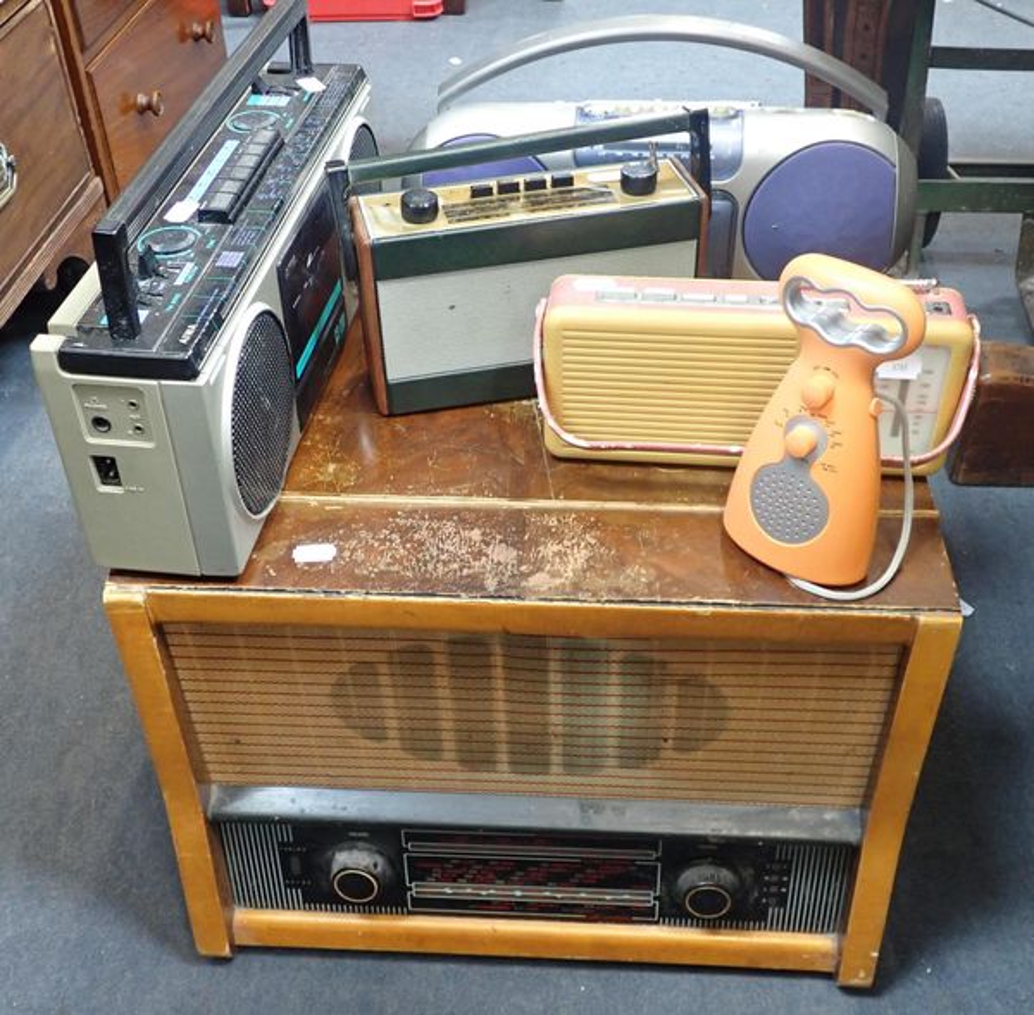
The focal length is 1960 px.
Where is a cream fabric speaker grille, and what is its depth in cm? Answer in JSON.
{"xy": [531, 712], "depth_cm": 136.5}
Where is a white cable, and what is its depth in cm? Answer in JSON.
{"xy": [900, 538], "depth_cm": 130.0}
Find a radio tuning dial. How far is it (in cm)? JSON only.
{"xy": [709, 890], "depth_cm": 144.0}
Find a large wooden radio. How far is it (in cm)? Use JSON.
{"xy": [533, 709], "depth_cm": 136.2}
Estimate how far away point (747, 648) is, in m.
1.317
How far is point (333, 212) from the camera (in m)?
1.426
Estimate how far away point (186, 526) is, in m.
1.260
